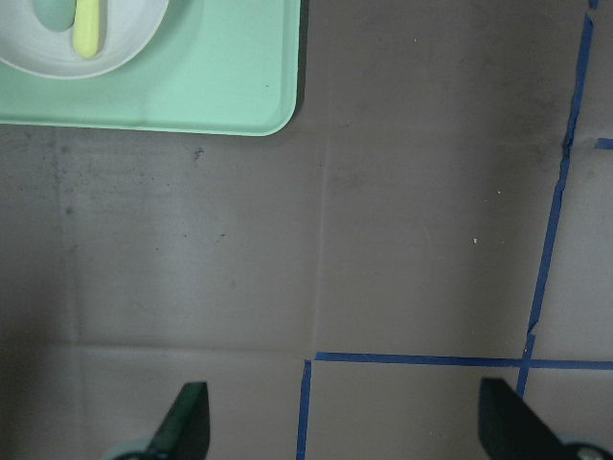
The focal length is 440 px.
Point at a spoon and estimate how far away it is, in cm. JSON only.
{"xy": [54, 13], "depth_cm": 38.2}
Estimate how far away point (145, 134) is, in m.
0.412
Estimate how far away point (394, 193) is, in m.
0.433
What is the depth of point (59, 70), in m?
0.390
